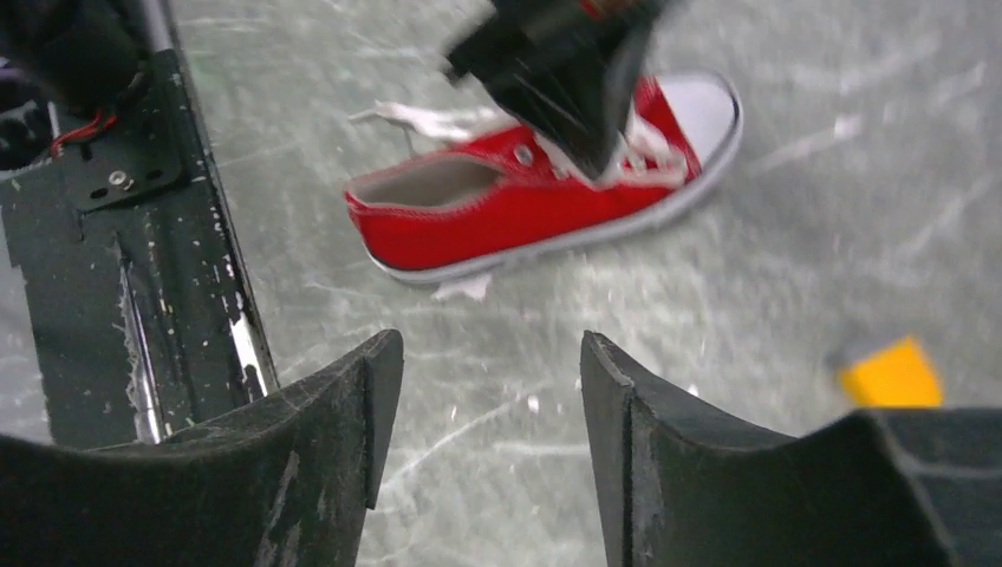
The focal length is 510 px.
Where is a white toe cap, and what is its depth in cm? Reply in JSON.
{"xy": [701, 97], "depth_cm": 31.6}
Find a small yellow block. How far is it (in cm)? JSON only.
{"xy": [889, 375], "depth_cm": 28.8}
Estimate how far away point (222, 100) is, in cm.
36.2
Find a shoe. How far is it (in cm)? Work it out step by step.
Pixel: (488, 203)
Opposite edges: (346, 202), (734, 158)
Size in pixels = sqrt((734 - 346)^2 + (202 - 158)^2) = 390 px
True size: about 23.7 cm
Depth = focal length * true size / size in pixels = 510 * 23.7 / 390 = 31.0 cm
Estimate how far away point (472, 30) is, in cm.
20.0
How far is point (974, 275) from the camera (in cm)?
33.0
